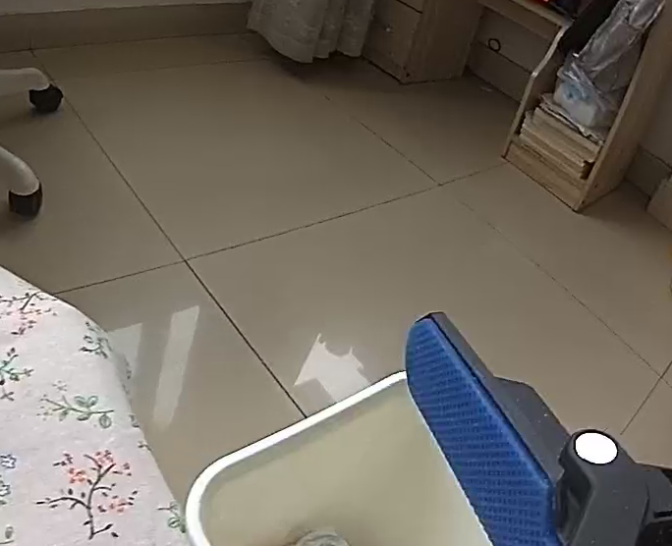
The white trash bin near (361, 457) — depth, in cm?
45.0

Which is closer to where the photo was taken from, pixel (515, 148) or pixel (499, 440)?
pixel (499, 440)

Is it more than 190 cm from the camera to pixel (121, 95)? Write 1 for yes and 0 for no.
0

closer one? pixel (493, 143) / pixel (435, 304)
pixel (435, 304)

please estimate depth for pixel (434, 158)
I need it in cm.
129.9

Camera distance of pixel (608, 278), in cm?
113.8

